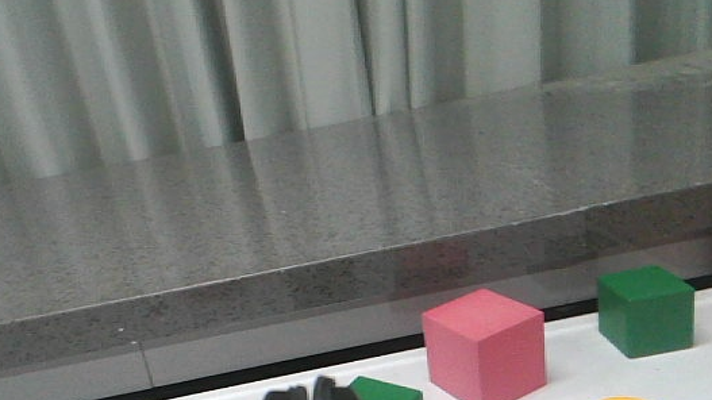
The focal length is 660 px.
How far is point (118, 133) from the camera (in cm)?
110.6
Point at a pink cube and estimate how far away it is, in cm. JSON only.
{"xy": [482, 335], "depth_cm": 45.0}
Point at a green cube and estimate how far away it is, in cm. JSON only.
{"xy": [645, 302], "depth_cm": 48.3}
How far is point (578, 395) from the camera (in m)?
0.471
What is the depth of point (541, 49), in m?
1.137
